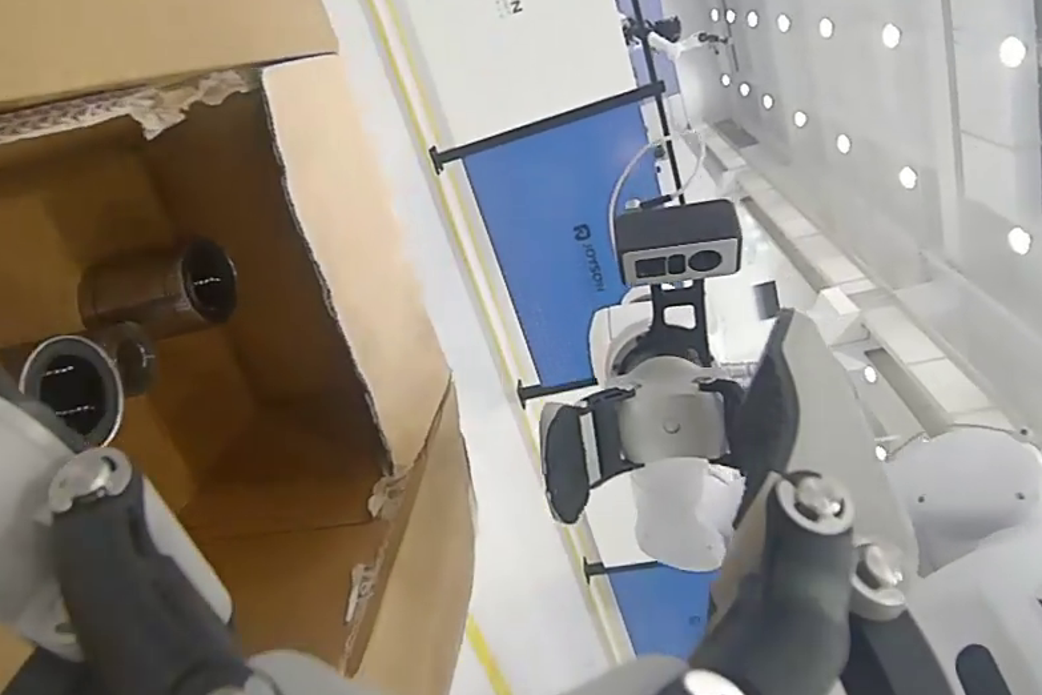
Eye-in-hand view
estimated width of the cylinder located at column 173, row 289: 48 millimeters
